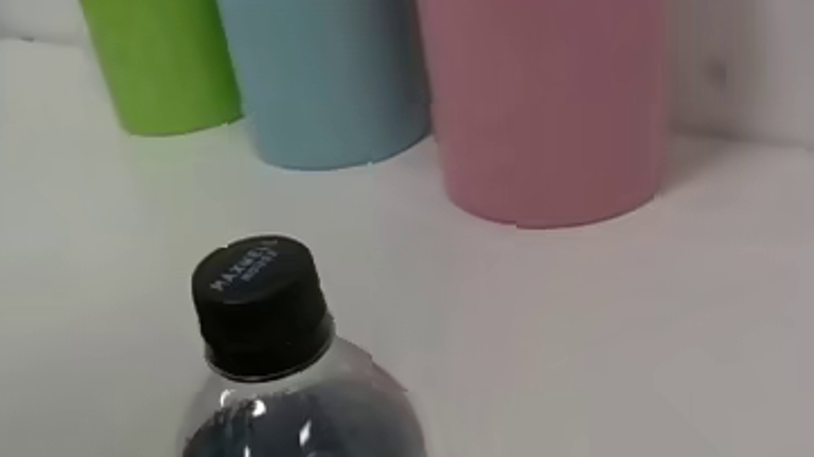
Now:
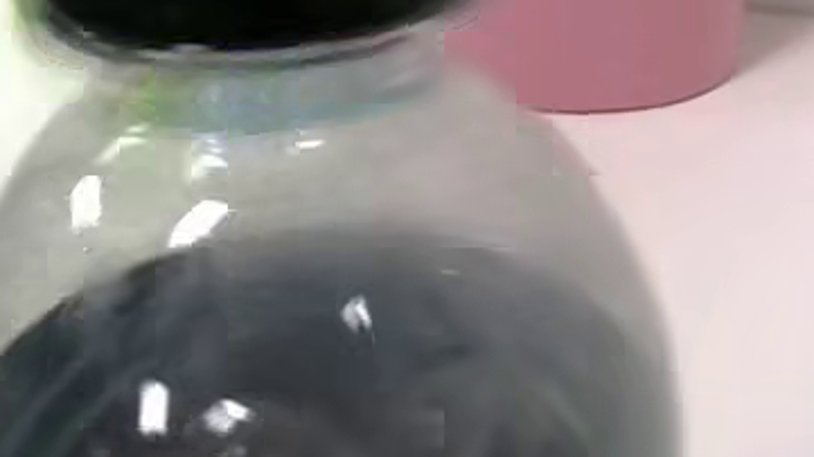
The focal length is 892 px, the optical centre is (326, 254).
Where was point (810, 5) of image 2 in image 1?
[727, 130]
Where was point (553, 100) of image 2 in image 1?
[515, 216]
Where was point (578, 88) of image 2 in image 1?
[532, 208]
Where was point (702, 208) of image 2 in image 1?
[602, 305]
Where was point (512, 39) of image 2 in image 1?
[485, 172]
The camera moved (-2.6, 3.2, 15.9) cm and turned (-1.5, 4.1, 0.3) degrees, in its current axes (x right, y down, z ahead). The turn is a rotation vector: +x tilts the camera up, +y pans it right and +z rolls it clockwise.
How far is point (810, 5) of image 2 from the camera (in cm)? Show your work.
Same point in image 1: (727, 130)
Lens distortion: small
Corrected for the turn = (727, 130) rotated by (1.5, -4.1, -0.3) degrees = (653, 108)
Shift in x = 653 - 810 = -157 px
Pixels from centre = 653 - 326 = 327 px
Depth = (focal length · move right - pixels from centre · move ahead) / shift = (892 · (-2.6) - 327 · 15.9) / (-157) = (-2319.2 - 5199.3) / (-157) = -7518.5 / (-157) = 47.9 cm
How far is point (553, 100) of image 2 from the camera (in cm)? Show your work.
Same point in image 1: (515, 216)
Lens distortion: small
Corrected for the turn = (515, 216) rotated by (1.5, -4.1, -0.3) degrees = (449, 192)
Shift in x = 449 - 553 = -104 px
Pixels from centre = 449 - 326 = 123 px
Depth = (focal length · move right - pixels from centre · move ahead) / shift = (892 · (-2.6) - 123 · 15.9) / (-104) = (-2319.2 - 1955.7) / (-104) = -4274.9 / (-104) = 41.1 cm
